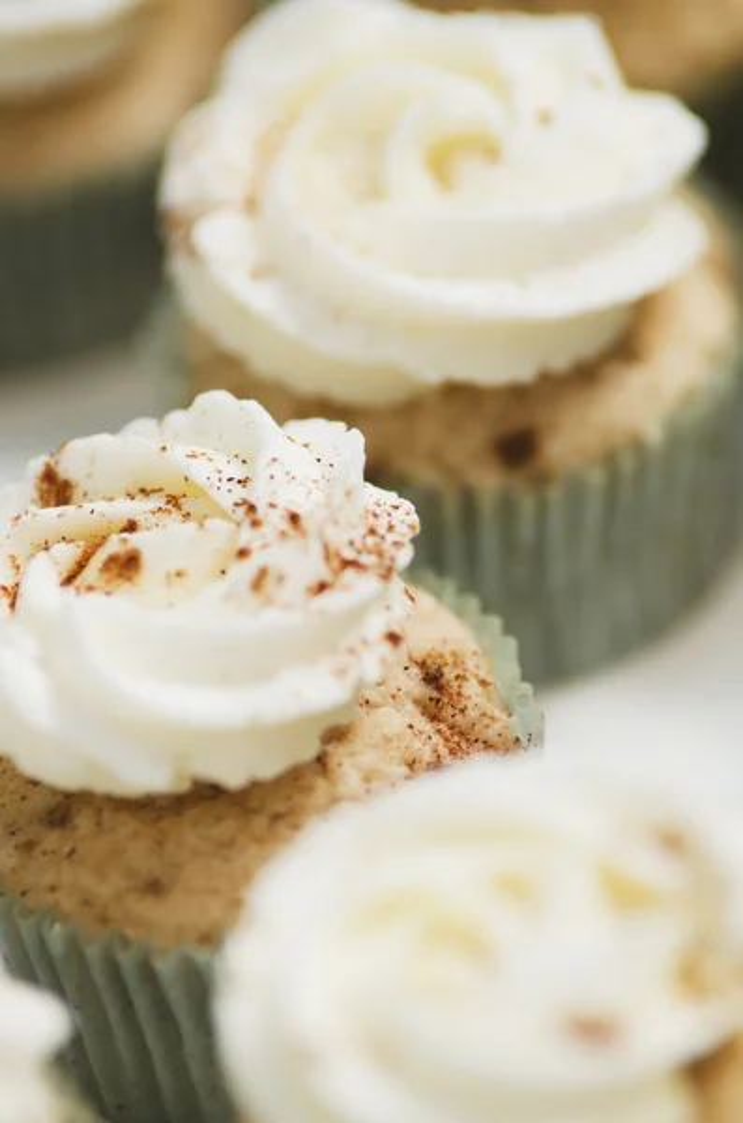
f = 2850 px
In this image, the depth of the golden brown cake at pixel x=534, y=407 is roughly 33.9cm.
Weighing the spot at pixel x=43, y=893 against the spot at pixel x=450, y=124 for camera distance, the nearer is the spot at pixel x=43, y=893.
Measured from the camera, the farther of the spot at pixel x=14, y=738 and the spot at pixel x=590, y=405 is the spot at pixel x=590, y=405.
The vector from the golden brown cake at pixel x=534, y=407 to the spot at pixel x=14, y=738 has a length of 8.7cm.
